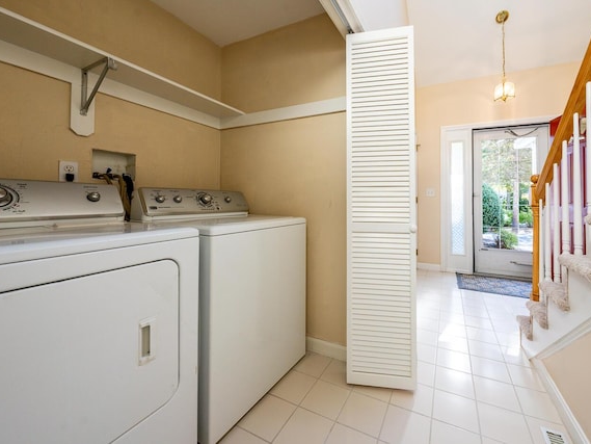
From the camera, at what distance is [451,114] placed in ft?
12.6

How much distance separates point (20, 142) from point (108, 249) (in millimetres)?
944

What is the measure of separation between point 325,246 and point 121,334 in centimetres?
124

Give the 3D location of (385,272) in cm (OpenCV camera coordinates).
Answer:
(51, 28, 147)

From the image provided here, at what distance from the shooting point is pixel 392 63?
4.67ft

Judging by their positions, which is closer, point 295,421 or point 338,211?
point 295,421

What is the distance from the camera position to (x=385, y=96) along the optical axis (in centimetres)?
144

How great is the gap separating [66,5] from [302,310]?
2.09 metres

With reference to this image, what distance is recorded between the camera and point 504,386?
4.85 ft

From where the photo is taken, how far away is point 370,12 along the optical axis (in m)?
1.46

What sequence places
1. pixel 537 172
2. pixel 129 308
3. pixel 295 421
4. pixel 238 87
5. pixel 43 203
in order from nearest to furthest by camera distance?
1. pixel 129 308
2. pixel 43 203
3. pixel 295 421
4. pixel 238 87
5. pixel 537 172

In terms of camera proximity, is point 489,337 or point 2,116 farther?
point 489,337

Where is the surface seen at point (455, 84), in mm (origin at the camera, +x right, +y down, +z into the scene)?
(2325, -1988, 3798)

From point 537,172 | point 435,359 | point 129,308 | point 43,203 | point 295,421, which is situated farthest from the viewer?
point 537,172

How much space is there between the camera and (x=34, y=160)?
1.29 m

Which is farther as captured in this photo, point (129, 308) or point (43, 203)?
point (43, 203)

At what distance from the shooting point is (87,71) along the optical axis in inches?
55.8

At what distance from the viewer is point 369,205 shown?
1.48 meters

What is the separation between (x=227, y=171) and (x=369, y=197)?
48.7 inches

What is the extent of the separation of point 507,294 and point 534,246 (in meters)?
1.14

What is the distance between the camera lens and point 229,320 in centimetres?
120

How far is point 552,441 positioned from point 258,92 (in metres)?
2.57

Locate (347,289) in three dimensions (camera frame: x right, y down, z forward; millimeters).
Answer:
(303, 389, 1536)
